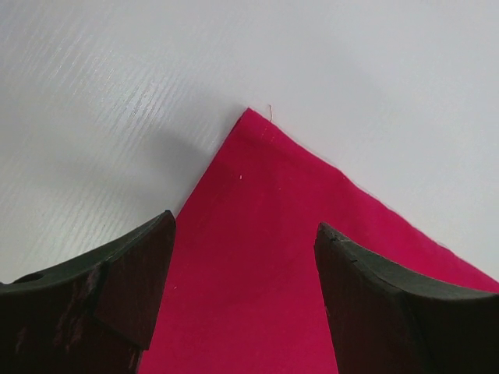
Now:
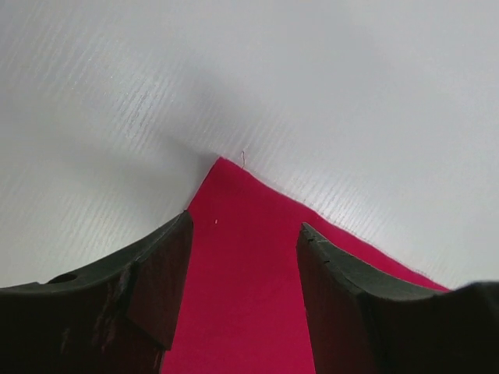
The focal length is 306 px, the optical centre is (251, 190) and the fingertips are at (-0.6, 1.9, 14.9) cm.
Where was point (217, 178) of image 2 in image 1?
[244, 131]
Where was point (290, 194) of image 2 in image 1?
[316, 152]
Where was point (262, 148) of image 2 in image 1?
[290, 102]
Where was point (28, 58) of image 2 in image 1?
out of view
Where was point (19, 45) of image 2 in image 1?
out of view
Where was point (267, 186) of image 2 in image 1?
[293, 142]
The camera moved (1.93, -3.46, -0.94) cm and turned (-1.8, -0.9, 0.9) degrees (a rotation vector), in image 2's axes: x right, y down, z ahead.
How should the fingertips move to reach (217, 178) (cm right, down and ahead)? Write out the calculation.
Match in image 1: (244, 131)
Lens distortion: small
With the camera's turn undone = (244, 131) rotated by (1.8, 0.9, -0.9) degrees = (248, 121)
Disparity in y = 121 - 178 = -57 px
Pixels from centre = 121 - 190 = -69 px
Depth = (focal length · move down - pixels from centre · move ahead) / disparity = (306 · (-3.46) - (-69) · (-0.94)) / (-57) = (-1058.76 - 64.86) / (-57) = -1123.62 / (-57) = 19.7 cm
Right of the camera = (x - centre x) · depth / focal length = (217 - 251) · 19.7 / 306 = -2.2 cm
Down from the camera = (y - centre y) · depth / focal length = (178 - 190) · 19.7 / 306 = -0.8 cm
Offset = (right, down, depth) - fingertips = (-2.2, -0.8, 19.7) - (-0.6, 1.9, 14.9) = (-1.6, -2.7, 4.8) cm
Would the fingertips close on that exact spot? no
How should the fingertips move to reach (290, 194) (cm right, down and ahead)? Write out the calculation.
Match in image 1: (316, 152)
Lens distortion: small
With the camera's turn undone = (316, 152) rotated by (1.8, 0.9, -0.9) degrees = (321, 141)
Disparity in y = 141 - 194 = -53 px
Pixels from centre = 141 - 190 = -49 px
Depth = (focal length · move down - pixels from centre · move ahead) / disparity = (306 · (-3.46) - (-49) · (-0.94)) / (-53) = (-1058.76 - 46.06) / (-53) = -1104.82 / (-53) = 20.8 cm
Right of the camera = (x - centre x) · depth / focal length = (290 - 251) · 20.8 / 306 = 2.7 cm
Down from the camera = (y - centre y) · depth / focal length = (194 - 190) · 20.8 / 306 = 0.3 cm
Offset = (right, down, depth) - fingertips = (2.7, 0.3, 20.8) - (-0.6, 1.9, 14.9) = (3.3, -1.6, 5.9) cm
Would the fingertips close on that exact spot? no
